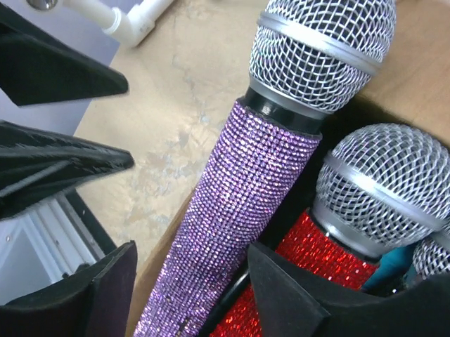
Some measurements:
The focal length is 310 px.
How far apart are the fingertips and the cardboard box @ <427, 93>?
11.9 centimeters.

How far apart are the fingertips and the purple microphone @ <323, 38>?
10.3 centimeters.

